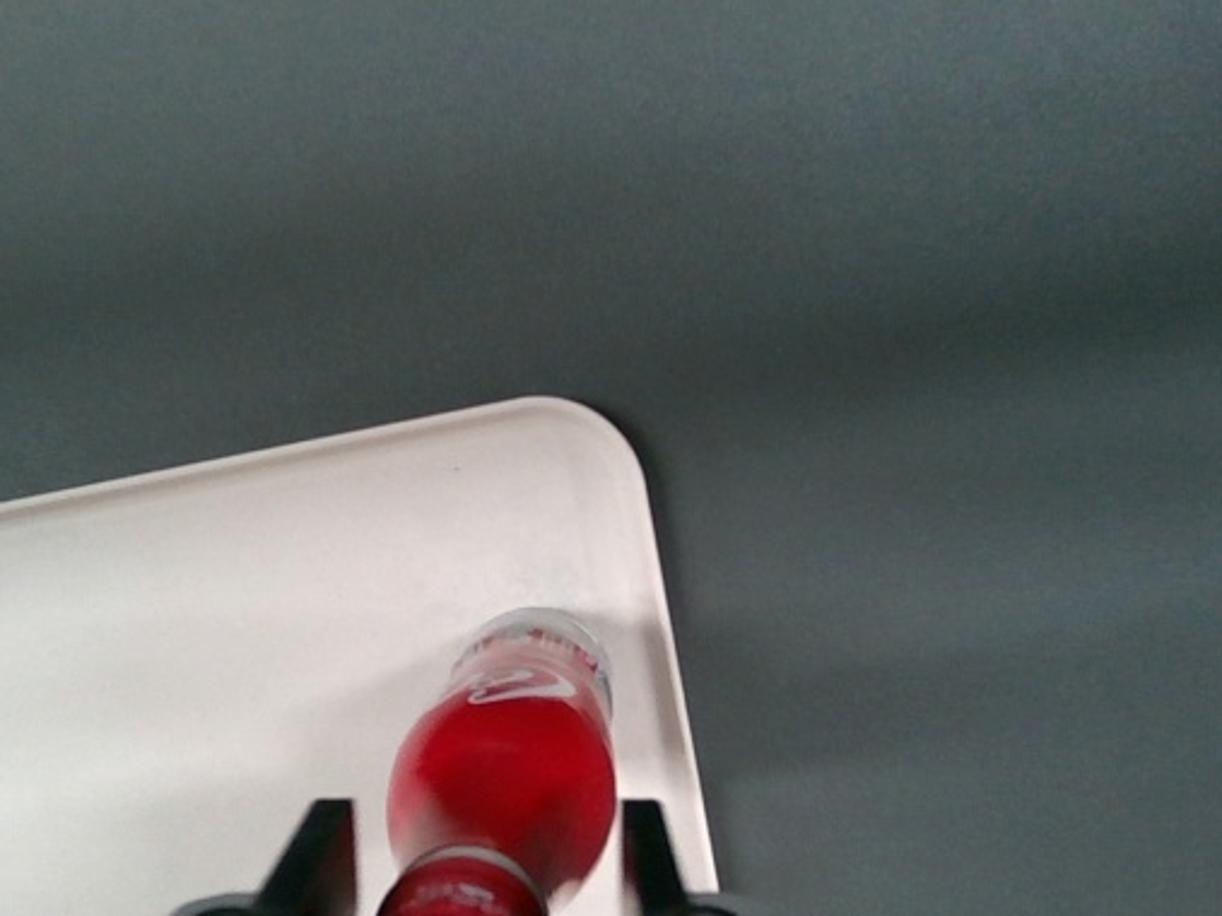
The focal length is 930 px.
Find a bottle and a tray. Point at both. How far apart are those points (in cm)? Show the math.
Bottle: pixel (502, 799), depth ≈ 17.7 cm
Tray: pixel (63, 709), depth ≈ 32.4 cm
Difference across the image ≈ 15.9 cm
Depth difference = 32.4 - 17.7 = 14.7 cm
Total distance = sqrt(difference across the image^2 + depth difference^2) = sqrt(15.9^2 + 14.7^2) = 21.7 cm
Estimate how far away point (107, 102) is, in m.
0.307
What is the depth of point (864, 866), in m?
0.315
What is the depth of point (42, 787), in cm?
32.6
